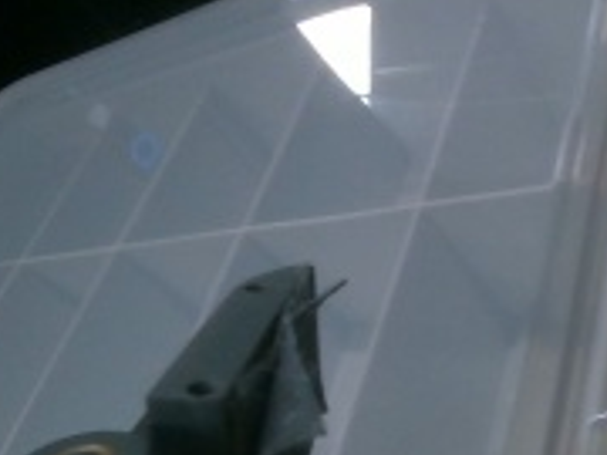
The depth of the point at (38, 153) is 360 mm.
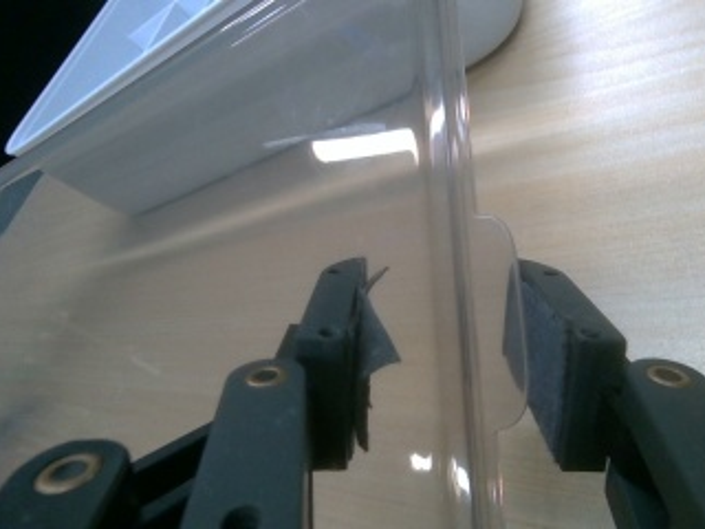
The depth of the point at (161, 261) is 305 mm.
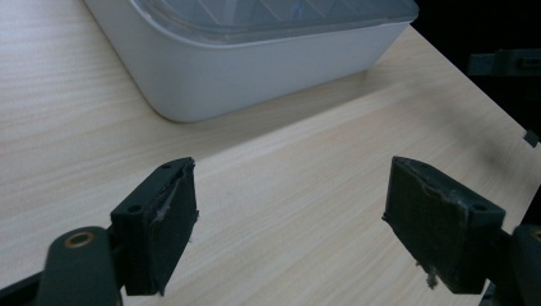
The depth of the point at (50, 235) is 144 mm.
